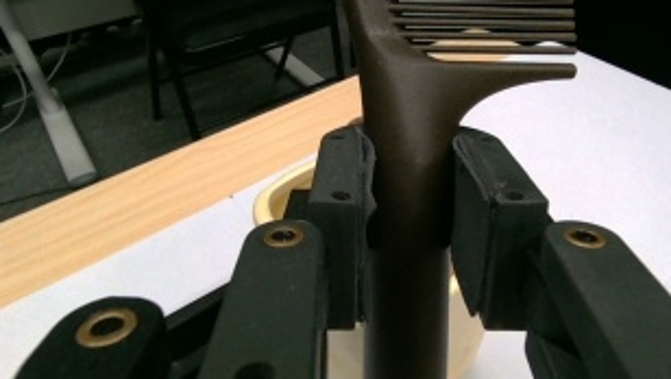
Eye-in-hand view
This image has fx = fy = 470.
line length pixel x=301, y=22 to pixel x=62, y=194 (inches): 30
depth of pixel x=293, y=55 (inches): 69
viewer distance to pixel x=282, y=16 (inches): 43
